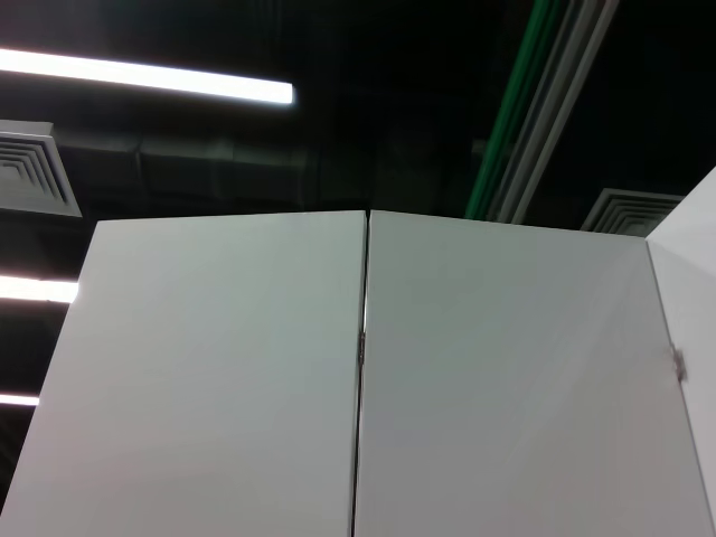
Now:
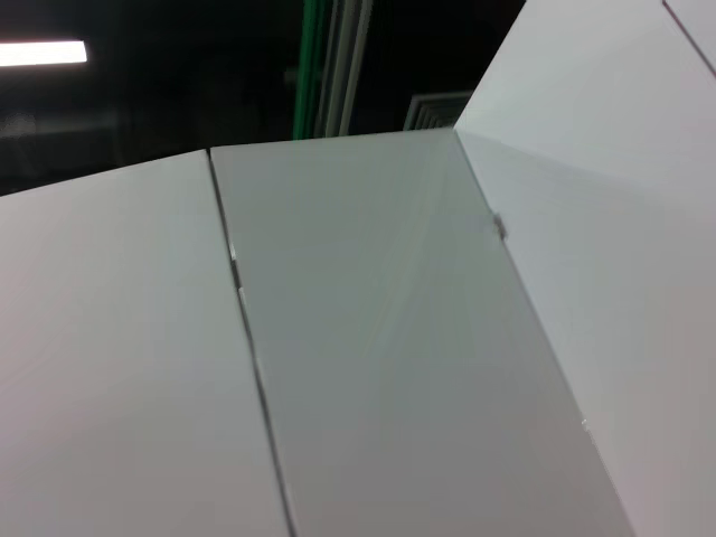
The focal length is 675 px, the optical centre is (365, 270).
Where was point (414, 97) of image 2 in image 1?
[605, 191]
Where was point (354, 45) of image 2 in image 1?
[551, 127]
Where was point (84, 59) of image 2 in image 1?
[289, 101]
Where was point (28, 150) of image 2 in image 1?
[222, 174]
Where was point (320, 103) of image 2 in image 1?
[503, 179]
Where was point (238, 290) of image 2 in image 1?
[361, 365]
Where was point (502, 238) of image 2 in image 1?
[680, 380]
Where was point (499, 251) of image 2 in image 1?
[673, 392]
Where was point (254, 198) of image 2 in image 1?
[402, 271]
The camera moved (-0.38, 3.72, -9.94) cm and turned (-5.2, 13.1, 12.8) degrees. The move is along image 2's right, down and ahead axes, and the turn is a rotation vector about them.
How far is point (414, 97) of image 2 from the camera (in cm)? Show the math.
In image 1: (605, 191)
Lens distortion: small
Corrected for the turn = (605, 191) rotated by (5.2, -13.1, -12.8) degrees = (416, 101)
Shift in y = 101 - 97 = 4 px, too small to triangulate
Depth ≈ 354.6 cm
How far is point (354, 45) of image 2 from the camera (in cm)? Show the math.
In image 1: (551, 127)
Lens distortion: small
Corrected for the turn = (551, 127) rotated by (5.2, -13.1, -12.8) degrees = (353, 46)
Shift in x = 353 - 354 = -1 px, too small to triangulate
Depth ≈ 289.1 cm
